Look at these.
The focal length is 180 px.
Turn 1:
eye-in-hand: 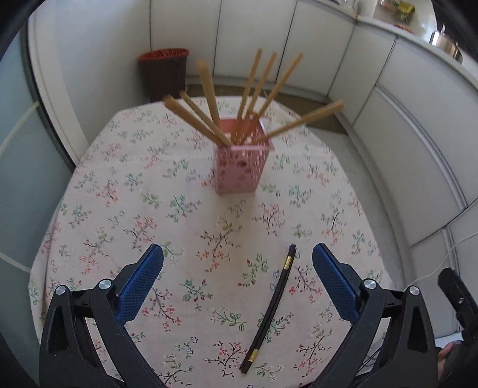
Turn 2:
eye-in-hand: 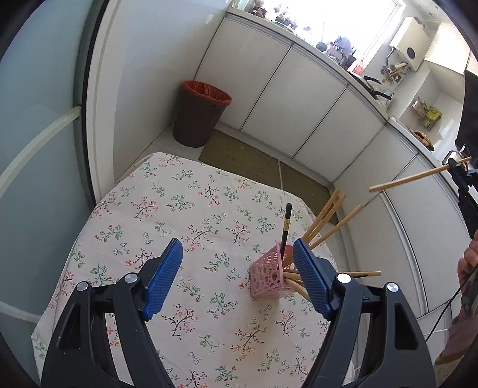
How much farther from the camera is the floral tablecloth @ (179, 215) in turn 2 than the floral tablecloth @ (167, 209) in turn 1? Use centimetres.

8.3 centimeters

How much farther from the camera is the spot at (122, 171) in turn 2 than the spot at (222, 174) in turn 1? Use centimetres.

36.4 centimeters

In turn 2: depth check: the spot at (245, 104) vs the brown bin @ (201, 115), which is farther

the spot at (245, 104)

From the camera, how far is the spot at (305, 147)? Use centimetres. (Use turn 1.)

40.8 centimeters

